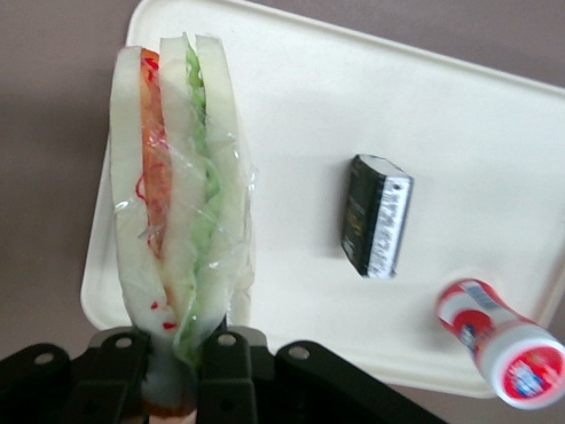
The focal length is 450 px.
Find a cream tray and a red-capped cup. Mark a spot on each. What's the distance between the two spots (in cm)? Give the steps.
Cream tray: pixel (464, 132), depth ≈ 34.3 cm
Red-capped cup: pixel (505, 345), depth ≈ 31.8 cm
Gap in the image plane ≈ 15.6 cm
Depth gap = 34.3 - 31.8 = 2.5 cm
Distance = √(gap in the image plane² + depth gap²) = √(15.6² + 2.5²) = 15.8 cm
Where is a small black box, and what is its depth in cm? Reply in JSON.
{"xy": [376, 216], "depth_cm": 30.2}
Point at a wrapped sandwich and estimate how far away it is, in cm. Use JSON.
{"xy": [175, 213], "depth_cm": 14.0}
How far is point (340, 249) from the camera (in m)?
0.360
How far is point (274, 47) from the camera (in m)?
0.316
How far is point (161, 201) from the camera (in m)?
0.143
